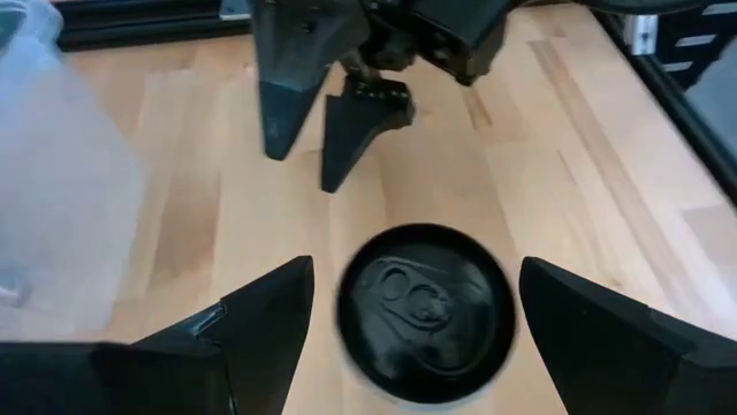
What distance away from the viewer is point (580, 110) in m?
0.37

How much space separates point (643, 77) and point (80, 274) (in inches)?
21.08

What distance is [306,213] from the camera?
1.011 ft

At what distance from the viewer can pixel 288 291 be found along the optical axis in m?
0.09

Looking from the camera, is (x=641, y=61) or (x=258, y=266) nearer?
(x=258, y=266)

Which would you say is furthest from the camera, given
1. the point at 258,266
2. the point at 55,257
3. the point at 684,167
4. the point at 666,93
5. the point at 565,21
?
the point at 565,21

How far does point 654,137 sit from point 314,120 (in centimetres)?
32.3

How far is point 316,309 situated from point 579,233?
0.701ft

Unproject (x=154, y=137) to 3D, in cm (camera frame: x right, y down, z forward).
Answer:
(-21.0, -7.2, 35.8)

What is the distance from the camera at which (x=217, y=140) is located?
1.163 feet

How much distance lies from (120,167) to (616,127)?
1.441 feet

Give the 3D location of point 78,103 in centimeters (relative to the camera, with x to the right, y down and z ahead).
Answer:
(-19.1, -7.1, 24.1)

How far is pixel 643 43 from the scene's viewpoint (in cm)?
40.1

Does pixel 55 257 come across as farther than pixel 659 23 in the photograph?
No

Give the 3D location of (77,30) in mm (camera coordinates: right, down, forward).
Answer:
(-345, -213, 432)

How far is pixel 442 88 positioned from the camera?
387 millimetres

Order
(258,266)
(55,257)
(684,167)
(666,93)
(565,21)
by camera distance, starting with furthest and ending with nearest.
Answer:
(565,21) > (666,93) > (684,167) > (258,266) > (55,257)

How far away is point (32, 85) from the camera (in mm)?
199

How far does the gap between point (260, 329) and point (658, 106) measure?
44.6 cm

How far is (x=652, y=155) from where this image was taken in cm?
33.6

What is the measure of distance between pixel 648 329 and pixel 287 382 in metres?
0.07

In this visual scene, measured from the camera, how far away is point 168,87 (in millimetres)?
397

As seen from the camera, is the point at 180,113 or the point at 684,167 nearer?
the point at 684,167
